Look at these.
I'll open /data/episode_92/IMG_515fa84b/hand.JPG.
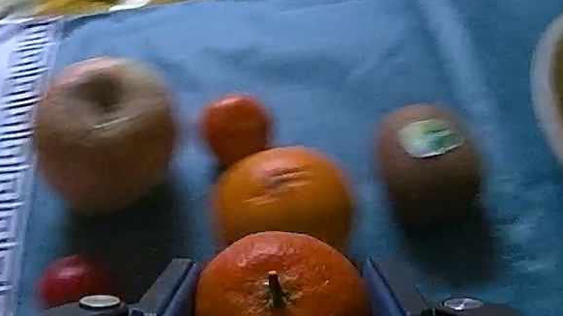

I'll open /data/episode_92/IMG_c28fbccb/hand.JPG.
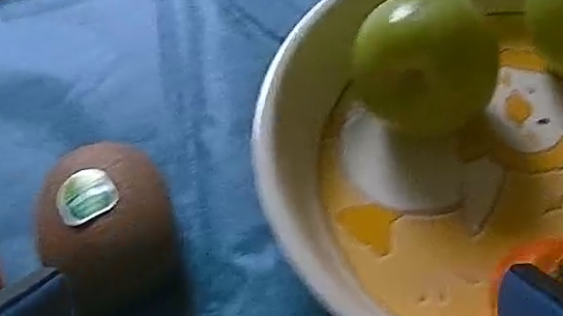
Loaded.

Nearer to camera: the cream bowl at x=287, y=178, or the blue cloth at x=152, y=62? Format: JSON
{"answer": "cream bowl"}
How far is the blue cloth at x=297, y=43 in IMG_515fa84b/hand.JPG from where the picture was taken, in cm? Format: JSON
{"answer_cm": 41.7}
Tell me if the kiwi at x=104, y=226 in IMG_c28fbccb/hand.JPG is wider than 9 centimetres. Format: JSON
{"answer": false}
